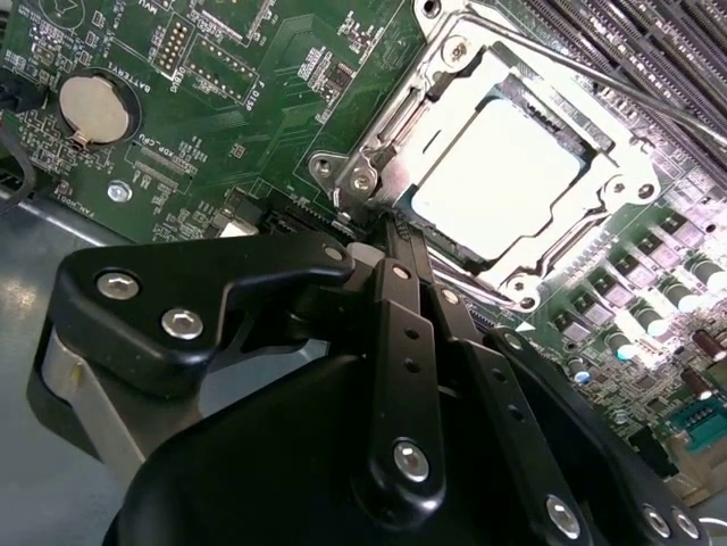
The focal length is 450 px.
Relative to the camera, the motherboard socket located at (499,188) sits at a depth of 0.144 metres.
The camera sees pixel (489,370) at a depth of 0.096 metres.
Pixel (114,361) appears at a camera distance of 0.070 metres.
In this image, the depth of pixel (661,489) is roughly 0.088 metres.
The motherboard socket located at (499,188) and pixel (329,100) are 0.060 metres apart.
